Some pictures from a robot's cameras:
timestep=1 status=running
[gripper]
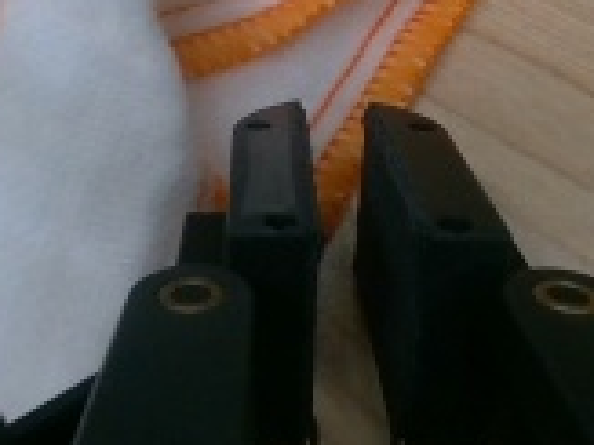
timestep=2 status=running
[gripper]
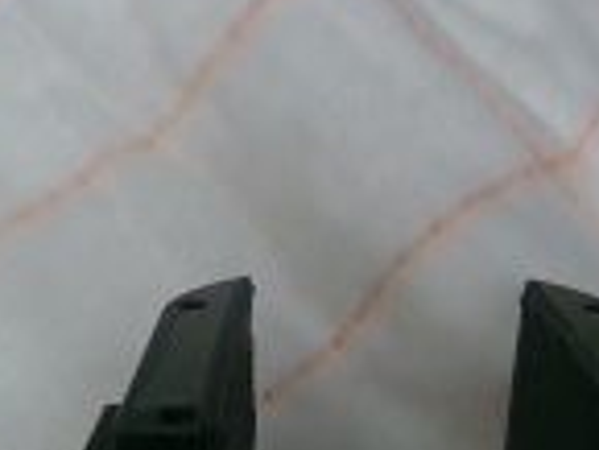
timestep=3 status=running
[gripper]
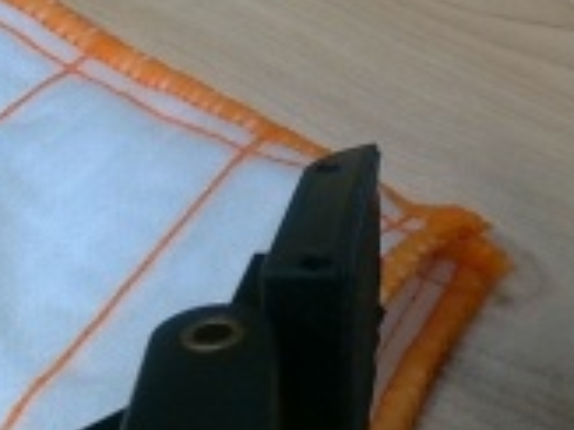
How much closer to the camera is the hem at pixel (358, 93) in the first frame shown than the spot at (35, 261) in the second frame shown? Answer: 2.2cm
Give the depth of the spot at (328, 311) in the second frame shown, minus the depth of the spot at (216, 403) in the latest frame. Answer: 6.5cm
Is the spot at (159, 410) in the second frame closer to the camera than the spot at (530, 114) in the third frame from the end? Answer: Yep
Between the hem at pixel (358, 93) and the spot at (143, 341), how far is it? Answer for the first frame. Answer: 5.6cm
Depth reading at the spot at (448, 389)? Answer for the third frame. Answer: 13.1cm
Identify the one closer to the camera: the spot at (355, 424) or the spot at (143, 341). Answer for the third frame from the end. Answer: The spot at (143, 341)
